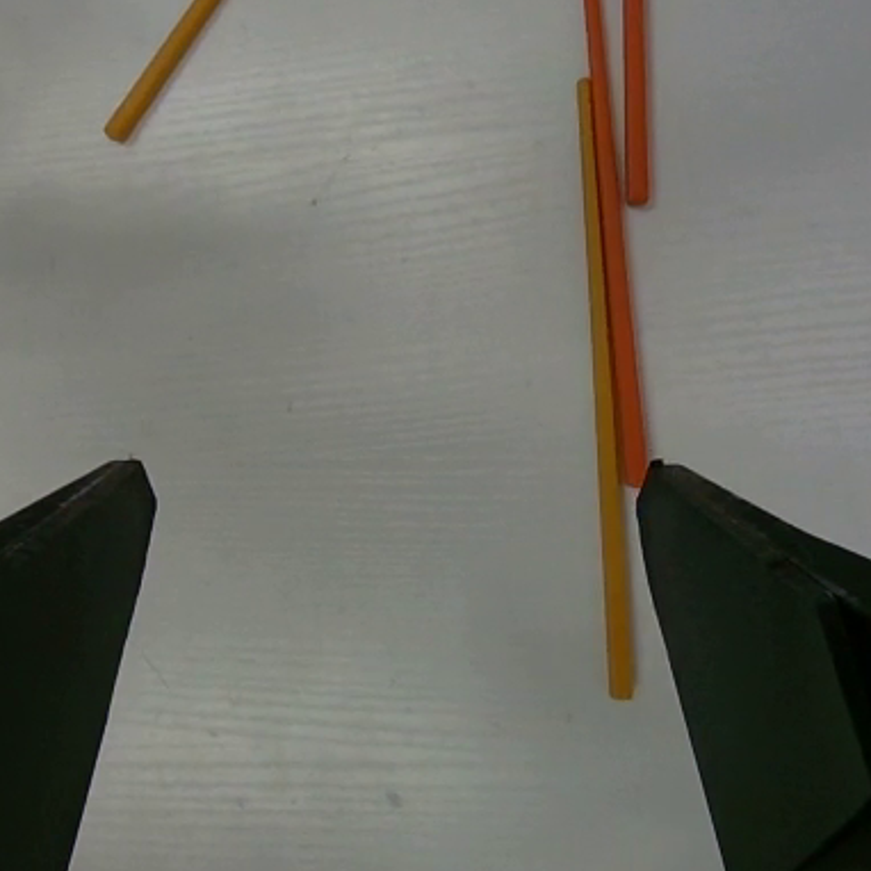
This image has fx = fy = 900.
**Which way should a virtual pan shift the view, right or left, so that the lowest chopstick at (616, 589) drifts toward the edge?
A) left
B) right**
A

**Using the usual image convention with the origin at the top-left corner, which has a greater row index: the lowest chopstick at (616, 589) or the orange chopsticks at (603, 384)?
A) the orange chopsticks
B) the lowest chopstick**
B

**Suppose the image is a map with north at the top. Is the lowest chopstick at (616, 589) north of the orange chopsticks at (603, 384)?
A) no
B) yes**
A

